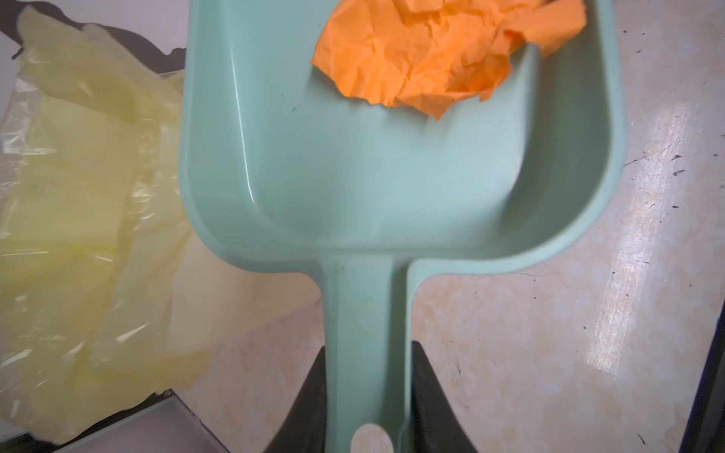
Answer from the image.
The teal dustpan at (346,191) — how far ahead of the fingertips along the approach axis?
4.0 centimetres along the approach axis.

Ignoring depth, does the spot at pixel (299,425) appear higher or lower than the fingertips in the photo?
The spot at pixel (299,425) is lower in the photo.

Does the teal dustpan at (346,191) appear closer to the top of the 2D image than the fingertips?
Yes.

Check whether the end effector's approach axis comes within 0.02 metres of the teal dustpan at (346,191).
No

